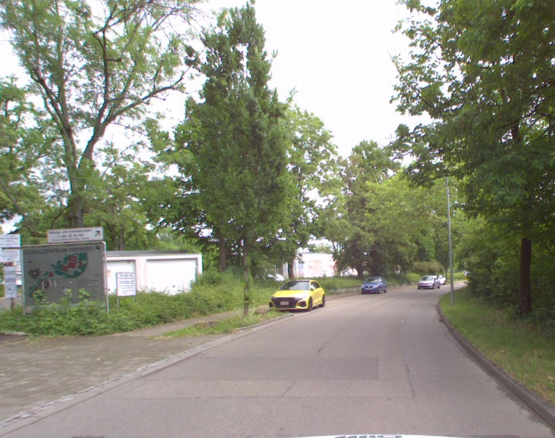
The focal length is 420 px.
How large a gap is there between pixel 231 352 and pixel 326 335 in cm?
299

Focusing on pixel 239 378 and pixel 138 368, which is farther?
pixel 138 368

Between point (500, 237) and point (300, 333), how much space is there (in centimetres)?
692

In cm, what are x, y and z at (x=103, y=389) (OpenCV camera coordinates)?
(-240, 241, 639)

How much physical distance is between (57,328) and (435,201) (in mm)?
24208

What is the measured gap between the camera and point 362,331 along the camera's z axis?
11.5 metres

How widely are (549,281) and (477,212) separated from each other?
8.79 ft

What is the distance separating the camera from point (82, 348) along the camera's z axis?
417 inches

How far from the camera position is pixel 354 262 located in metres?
44.0

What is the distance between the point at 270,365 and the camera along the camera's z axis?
7.47 metres

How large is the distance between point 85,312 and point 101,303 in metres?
0.48

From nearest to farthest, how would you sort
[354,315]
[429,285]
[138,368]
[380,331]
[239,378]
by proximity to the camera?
[239,378] → [138,368] → [380,331] → [354,315] → [429,285]

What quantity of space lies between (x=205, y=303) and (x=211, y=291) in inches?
96.5

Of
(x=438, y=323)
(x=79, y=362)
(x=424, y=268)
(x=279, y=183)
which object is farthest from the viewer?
(x=424, y=268)

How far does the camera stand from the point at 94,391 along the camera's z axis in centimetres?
630

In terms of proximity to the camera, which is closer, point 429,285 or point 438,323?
point 438,323

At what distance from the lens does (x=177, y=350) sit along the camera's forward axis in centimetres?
956

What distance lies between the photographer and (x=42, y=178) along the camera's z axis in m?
18.2

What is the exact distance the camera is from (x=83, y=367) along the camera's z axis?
8194mm

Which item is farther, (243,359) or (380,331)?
(380,331)

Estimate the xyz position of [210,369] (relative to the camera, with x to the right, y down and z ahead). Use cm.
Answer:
(-110, 256, 738)

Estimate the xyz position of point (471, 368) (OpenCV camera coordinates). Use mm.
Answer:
(3140, 2383, 6229)

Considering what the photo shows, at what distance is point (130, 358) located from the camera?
28.7ft
